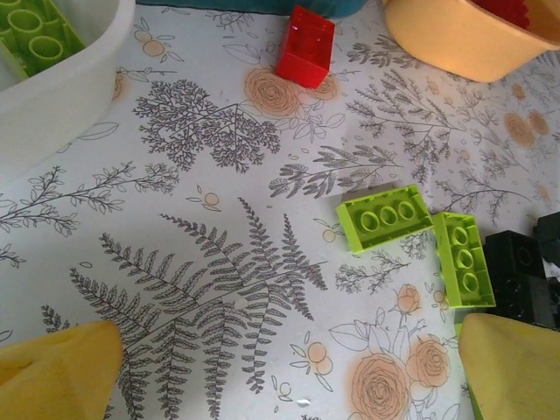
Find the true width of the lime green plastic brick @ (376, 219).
0.031 m

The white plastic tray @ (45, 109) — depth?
0.120 m

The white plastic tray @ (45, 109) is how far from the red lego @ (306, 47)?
0.162 m

